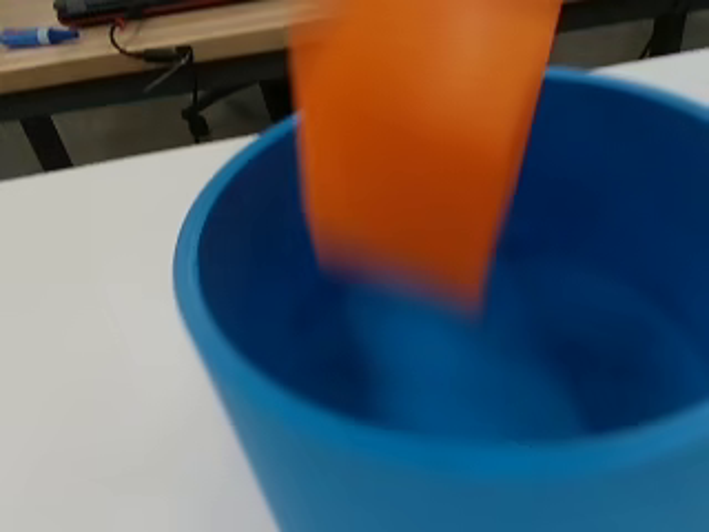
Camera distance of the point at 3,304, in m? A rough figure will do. 0.33 metres
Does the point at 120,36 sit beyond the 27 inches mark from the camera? yep
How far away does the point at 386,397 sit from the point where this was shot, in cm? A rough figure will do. 26 centimetres
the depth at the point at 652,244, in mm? 232 millimetres
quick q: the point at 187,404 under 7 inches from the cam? nope
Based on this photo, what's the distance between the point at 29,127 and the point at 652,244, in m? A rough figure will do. 1.55 metres
